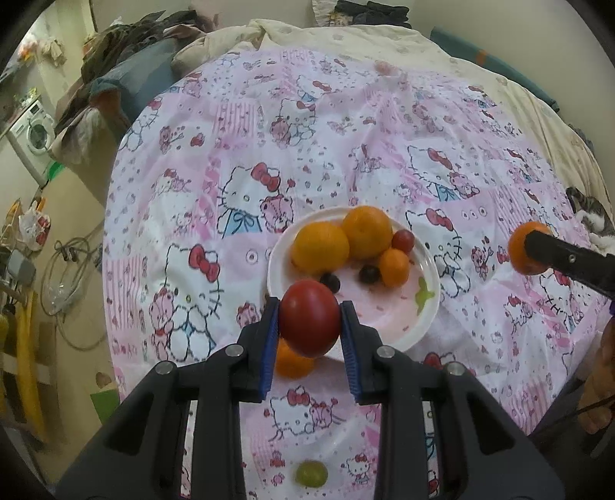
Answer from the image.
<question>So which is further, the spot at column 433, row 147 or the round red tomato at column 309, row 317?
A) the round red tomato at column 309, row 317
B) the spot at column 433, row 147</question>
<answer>B)</answer>
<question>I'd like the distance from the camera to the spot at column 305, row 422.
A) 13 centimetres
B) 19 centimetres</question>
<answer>B)</answer>
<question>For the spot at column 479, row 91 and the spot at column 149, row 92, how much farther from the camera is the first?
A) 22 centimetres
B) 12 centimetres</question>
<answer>A)</answer>
